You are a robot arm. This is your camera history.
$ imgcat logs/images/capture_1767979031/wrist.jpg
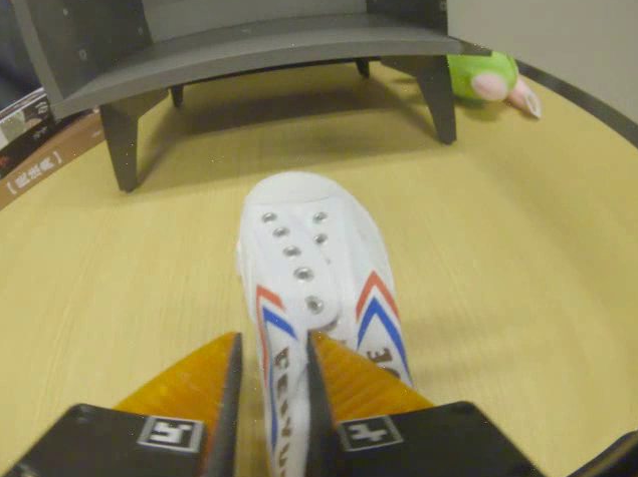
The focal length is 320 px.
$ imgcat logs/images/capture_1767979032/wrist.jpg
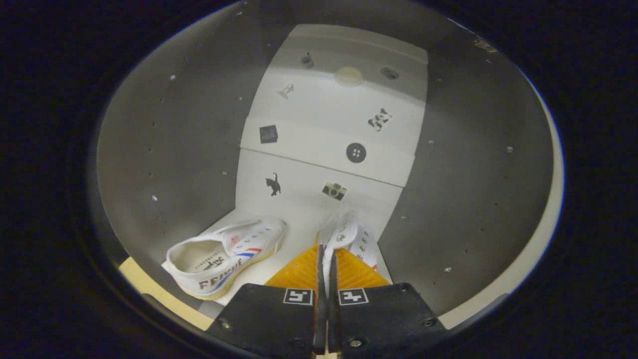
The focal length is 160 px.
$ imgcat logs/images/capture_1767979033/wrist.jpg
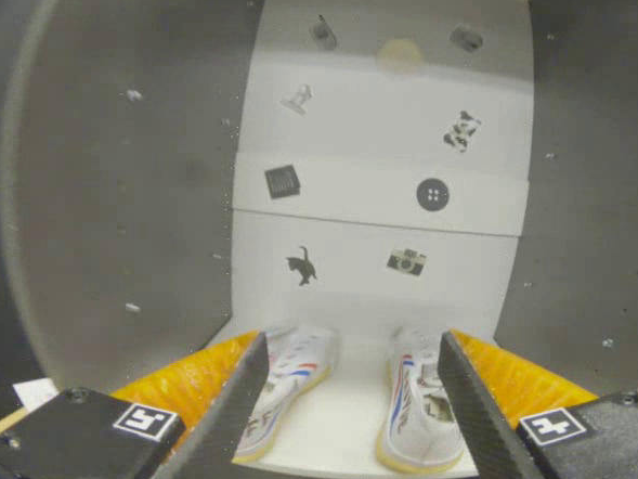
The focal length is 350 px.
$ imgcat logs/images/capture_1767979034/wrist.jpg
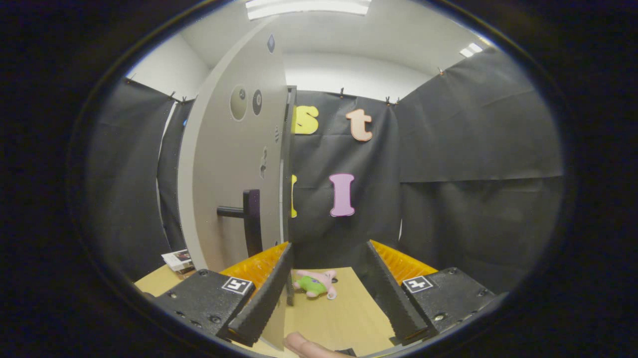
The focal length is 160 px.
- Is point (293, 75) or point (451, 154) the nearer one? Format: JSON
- {"estimate": "point (451, 154)"}
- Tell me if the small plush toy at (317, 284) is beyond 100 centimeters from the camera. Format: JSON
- {"estimate": false}
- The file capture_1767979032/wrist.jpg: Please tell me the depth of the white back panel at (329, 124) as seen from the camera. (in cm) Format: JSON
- {"estimate_cm": 27.1}
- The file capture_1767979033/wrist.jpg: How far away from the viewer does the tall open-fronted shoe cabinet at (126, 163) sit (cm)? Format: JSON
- {"estimate_cm": 20.6}
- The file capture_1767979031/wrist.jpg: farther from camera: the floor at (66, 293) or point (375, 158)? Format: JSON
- {"estimate": "point (375, 158)"}
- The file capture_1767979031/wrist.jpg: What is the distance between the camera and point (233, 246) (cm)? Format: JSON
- {"estimate_cm": 23.6}
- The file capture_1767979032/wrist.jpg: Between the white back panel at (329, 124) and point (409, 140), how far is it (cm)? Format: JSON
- {"estimate_cm": 15.8}
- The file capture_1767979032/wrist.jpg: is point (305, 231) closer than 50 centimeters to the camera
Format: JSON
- {"estimate": true}
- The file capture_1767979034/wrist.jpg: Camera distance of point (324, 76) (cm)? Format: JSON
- {"estimate_cm": 113.0}
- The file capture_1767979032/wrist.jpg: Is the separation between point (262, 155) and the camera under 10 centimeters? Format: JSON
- {"estimate": false}
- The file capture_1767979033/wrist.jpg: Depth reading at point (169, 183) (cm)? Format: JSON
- {"estimate_cm": 26.4}
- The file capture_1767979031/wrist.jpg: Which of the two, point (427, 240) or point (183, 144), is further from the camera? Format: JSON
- {"estimate": "point (183, 144)"}
